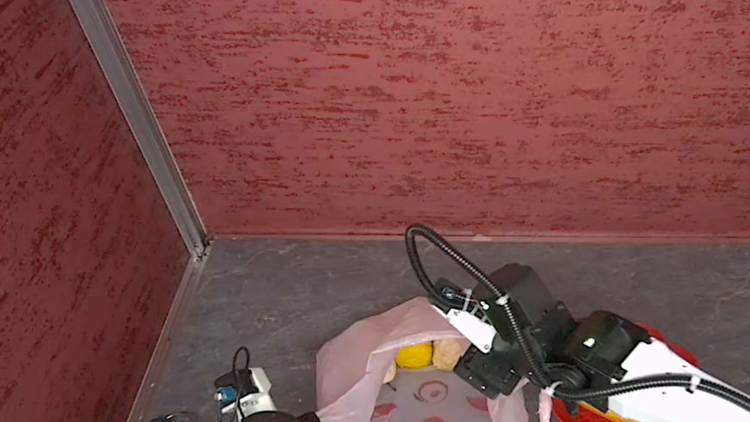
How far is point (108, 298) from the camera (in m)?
0.982
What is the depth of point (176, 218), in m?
1.201
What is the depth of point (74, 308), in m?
0.888
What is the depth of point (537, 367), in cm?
57.3
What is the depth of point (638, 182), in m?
1.164
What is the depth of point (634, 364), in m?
0.540
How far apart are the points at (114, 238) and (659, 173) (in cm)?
94.0
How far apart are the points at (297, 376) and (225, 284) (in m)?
0.264
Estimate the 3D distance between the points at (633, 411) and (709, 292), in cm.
69.8
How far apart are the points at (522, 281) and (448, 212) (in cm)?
65.6
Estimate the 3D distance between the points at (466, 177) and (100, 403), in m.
0.709
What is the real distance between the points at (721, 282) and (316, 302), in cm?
76.4
